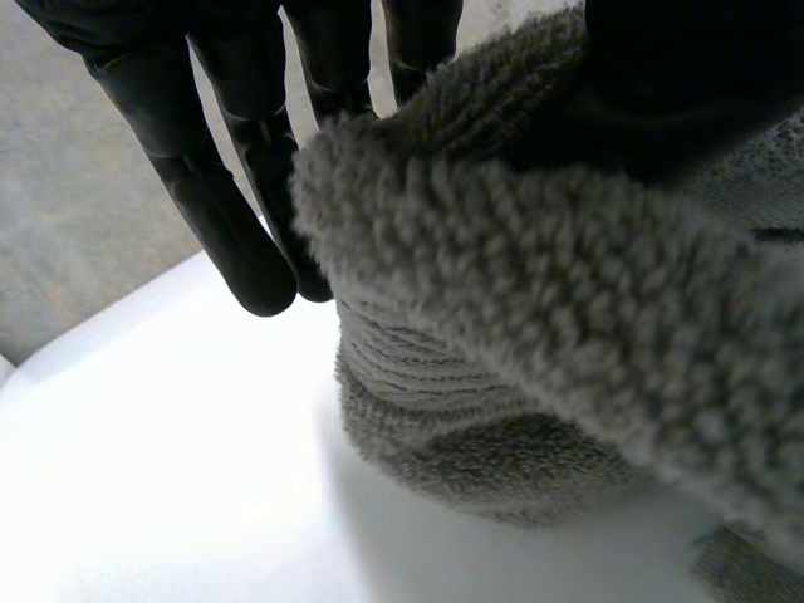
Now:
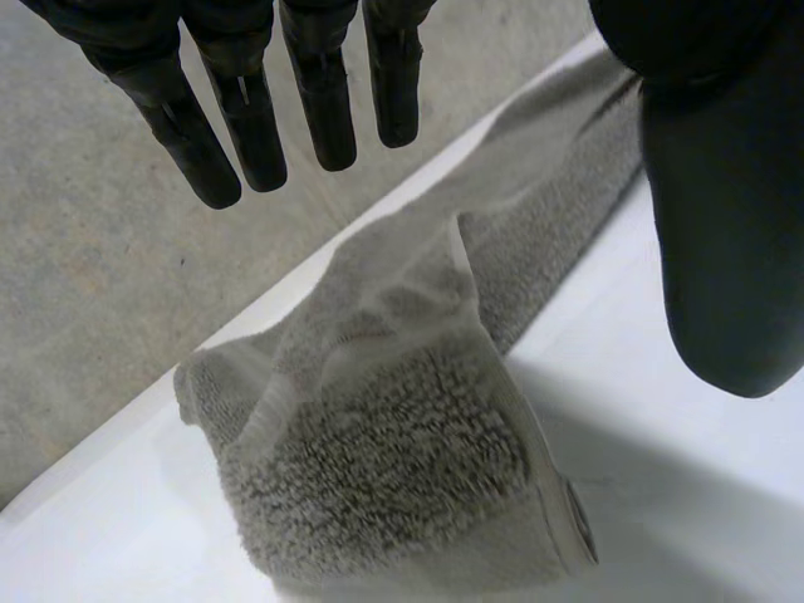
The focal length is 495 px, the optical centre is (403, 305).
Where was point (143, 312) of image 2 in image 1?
[165, 196]
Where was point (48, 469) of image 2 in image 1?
[63, 333]
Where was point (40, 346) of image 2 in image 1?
[60, 214]
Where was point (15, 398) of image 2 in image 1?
[35, 262]
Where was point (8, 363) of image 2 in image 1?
[28, 226]
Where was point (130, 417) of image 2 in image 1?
[140, 303]
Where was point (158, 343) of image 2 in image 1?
[177, 231]
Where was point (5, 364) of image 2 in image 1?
[26, 227]
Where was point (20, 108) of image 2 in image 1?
out of view
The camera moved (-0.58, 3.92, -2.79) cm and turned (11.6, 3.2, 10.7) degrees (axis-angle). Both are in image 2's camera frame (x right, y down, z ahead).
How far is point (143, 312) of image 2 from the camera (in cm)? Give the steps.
Same point in image 1: (165, 196)
Lens distortion: small
With the camera's turn undone = (165, 196) rotated by (-11.6, -3.2, -10.7) degrees = (127, 345)
Shift in y = 345 - 312 = 33 px
Pixels from centre = 345 - 305 = 40 px
Depth = (focal length × move down - pixels from centre × move ahead) / shift = (495 × 3.92 - 40 × (-2.79)) / 33 = (1940.4 - (-111.6)) / 33 = 2052 / 33 = 62.2 cm
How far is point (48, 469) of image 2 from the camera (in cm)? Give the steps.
Same point in image 1: (63, 333)
Lens distortion: small
With the camera's turn undone = (63, 333) rotated by (-11.6, -3.2, -10.7) degrees = (25, 511)
Shift in y = 511 - 469 = 42 px
Pixels from centre = 511 - 305 = 206 px
Depth = (focal length × move down - pixels from centre × move ahead) / shift = (495 × 3.92 - 206 × (-2.79)) / 42 = (1940.4 - (-574.74)) / 42 = 2515.14 / 42 = 59.9 cm
